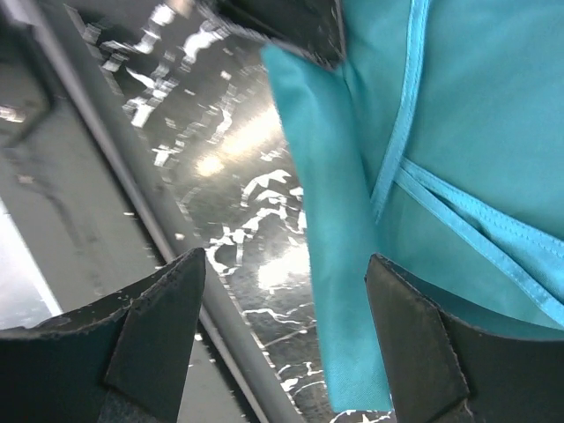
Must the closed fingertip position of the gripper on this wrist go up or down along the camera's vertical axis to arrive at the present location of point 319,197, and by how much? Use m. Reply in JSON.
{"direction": "up", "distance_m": 0.029}

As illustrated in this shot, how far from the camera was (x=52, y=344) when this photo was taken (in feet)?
0.18

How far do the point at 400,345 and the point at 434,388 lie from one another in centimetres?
2.4

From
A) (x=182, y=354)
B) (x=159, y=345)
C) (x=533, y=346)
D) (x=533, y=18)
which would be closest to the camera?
(x=533, y=346)

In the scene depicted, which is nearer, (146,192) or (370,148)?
(370,148)

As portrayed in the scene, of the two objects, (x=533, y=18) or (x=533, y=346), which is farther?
(x=533, y=18)

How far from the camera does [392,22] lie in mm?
196

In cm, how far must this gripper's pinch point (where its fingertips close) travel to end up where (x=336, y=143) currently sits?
7.9

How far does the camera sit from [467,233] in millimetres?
201

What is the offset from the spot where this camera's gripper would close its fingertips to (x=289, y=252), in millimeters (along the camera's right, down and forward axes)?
(4, 6, 88)

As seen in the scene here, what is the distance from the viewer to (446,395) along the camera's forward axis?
0.07 m

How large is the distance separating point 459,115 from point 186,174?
183 millimetres

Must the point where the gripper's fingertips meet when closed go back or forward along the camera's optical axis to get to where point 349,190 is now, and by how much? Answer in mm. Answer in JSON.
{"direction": "forward", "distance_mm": 42}

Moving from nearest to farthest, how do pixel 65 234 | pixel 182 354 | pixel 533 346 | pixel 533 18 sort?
1. pixel 533 346
2. pixel 182 354
3. pixel 533 18
4. pixel 65 234

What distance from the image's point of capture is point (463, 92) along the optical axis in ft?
0.63

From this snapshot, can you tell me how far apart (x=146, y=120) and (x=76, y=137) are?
6.9cm

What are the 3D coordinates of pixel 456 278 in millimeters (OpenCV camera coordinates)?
(103, 38, 207)

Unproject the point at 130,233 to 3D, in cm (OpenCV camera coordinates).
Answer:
(-12.3, 1.4, 27.4)

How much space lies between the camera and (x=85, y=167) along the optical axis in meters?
0.28

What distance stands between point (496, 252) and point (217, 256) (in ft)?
0.60

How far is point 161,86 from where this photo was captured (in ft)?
0.81

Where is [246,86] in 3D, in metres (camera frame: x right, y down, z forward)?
(-0.026, -0.085, 0.229)

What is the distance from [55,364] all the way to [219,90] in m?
0.21

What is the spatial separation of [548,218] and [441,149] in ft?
0.23

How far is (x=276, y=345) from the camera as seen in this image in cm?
25.1

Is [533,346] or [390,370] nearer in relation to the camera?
[533,346]

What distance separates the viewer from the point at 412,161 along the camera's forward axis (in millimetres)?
204
